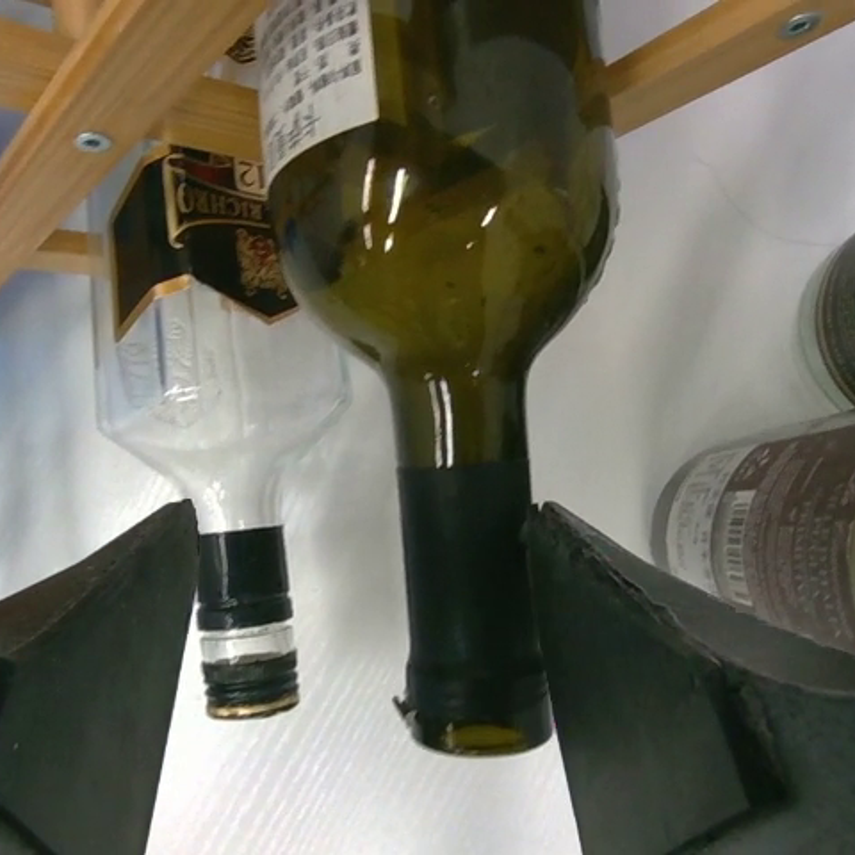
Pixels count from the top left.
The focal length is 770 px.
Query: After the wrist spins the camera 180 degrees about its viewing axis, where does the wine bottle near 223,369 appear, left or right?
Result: Right.
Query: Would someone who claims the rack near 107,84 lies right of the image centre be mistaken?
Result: Yes.
